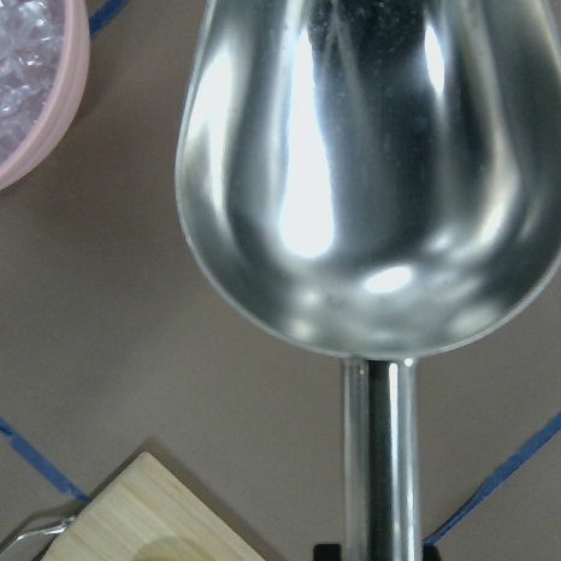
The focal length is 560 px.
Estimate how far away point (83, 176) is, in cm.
35.4
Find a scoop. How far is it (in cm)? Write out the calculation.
Pixel: (379, 170)
Edges: (210, 278), (549, 278)
Size in pixels = 549 - 210 = 339 px
True size ≈ 9.0 cm
Depth = focal length × true size / size in pixels = 560 × 9.0 / 339 = 14.9 cm
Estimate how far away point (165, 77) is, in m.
0.349
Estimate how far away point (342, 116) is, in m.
0.147
